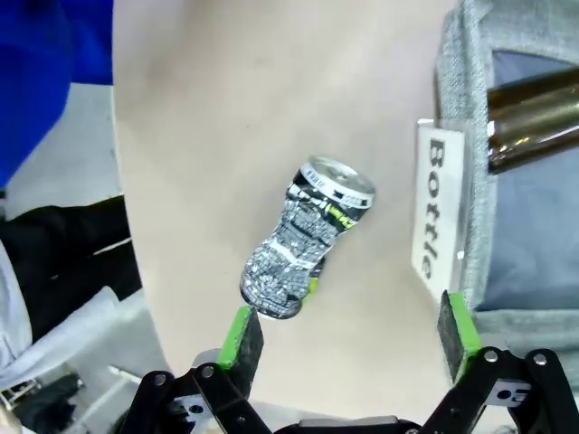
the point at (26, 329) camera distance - 46cm
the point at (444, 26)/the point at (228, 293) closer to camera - the point at (444, 26)
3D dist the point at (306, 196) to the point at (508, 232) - 16cm
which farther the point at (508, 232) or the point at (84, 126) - the point at (84, 126)
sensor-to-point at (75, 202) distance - 177cm
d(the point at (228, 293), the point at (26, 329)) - 47cm
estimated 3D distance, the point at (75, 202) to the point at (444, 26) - 216cm
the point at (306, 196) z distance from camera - 22cm
